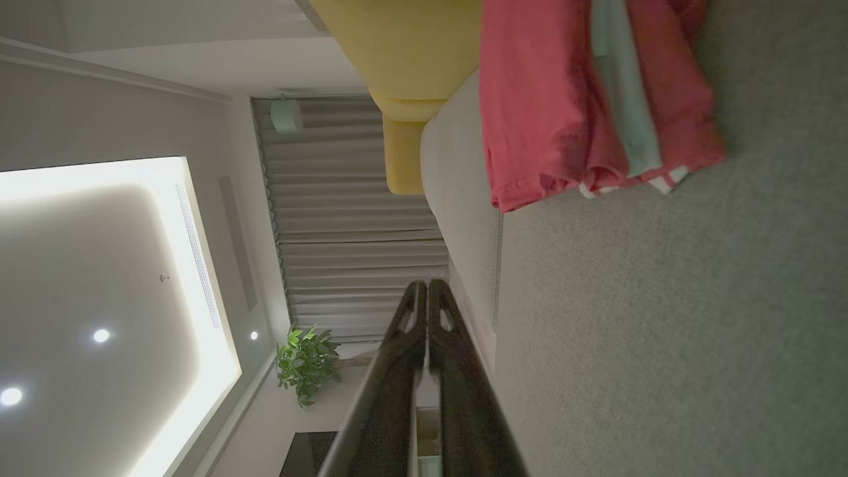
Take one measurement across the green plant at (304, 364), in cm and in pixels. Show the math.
Actual size: about 71.8 cm
Edges: (279, 385), (332, 342)
Size in pixels = sqrt((332 - 279)^2 + (385 - 342)^2) = 68 px
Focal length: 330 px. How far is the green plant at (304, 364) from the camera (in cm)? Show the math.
Distance = focal length * actual size / size in pixels = 330 * 71.8 / 68 = 348.4 cm
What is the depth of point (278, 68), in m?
2.144
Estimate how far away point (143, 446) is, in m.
2.265
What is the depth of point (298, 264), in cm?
392.6
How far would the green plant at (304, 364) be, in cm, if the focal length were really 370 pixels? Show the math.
Distance = focal length * actual size / size in pixels = 370 * 71.8 / 68 = 390.7 cm
